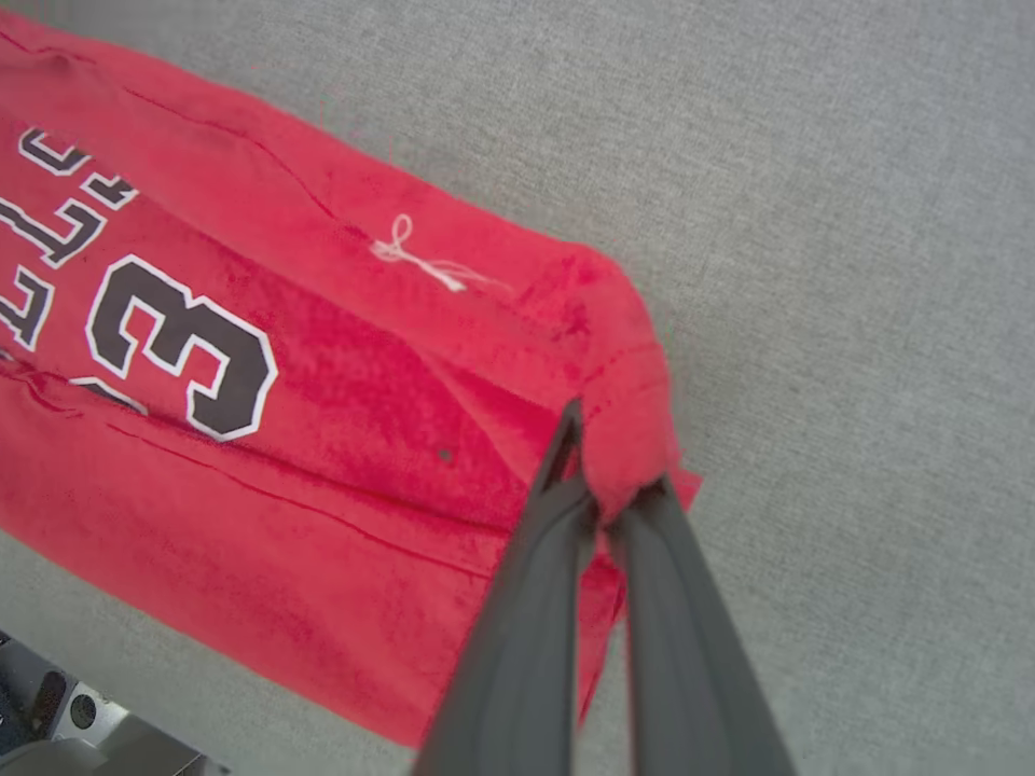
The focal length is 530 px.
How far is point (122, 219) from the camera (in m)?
0.196
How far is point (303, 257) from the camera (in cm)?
18.6
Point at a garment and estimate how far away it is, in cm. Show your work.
Location: (253, 370)
Endpoints: (138, 607), (344, 146)
Size in the image = √((344 − 138)² + (607 − 146)²) = 505 px
True size ≈ 18.9 cm
Depth = focal length × true size / size in the image = 530 × 18.9 / 505 = 19.8 cm
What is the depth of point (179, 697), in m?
0.203
